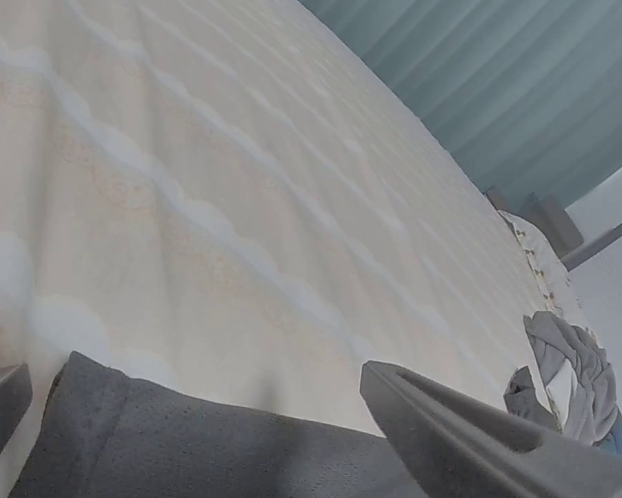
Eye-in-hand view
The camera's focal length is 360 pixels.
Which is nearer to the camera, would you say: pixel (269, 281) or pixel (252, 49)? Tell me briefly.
Going with pixel (269, 281).
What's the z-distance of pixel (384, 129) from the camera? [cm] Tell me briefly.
57.2cm from the camera.
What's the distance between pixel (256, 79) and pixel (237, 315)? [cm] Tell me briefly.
22.8cm
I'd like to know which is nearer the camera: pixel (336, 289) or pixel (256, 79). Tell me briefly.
It's pixel (336, 289).
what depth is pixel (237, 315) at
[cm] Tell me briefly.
14.2cm, roughly.
